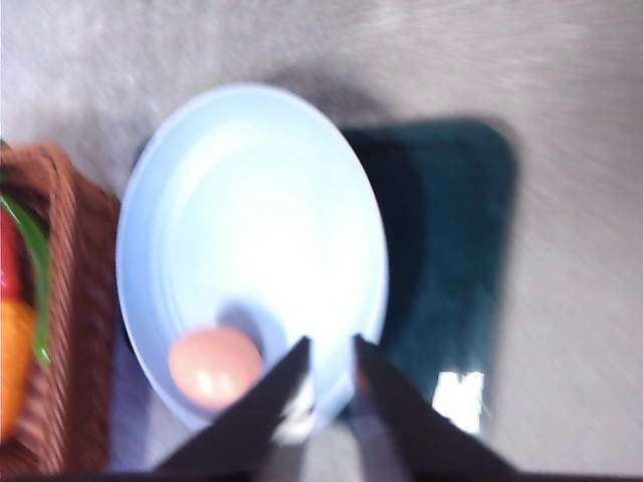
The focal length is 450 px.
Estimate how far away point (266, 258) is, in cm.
27.2
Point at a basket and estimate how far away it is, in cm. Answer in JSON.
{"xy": [61, 431], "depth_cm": 30.0}
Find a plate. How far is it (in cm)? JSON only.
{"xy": [251, 230], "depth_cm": 27.7}
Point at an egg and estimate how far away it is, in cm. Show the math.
Pixel: (215, 364)
Edges: (180, 390), (249, 337)
Size in the image = sqrt((249 - 180)**2 + (390 - 337)**2) = 87 px
Actual size ~ 4.8 cm
Depth = focal length * actual size / size in the image = 450 * 4.8 / 87 = 24.8 cm
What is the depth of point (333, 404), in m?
0.220
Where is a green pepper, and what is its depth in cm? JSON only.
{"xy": [32, 233], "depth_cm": 35.6}
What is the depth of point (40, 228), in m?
0.359
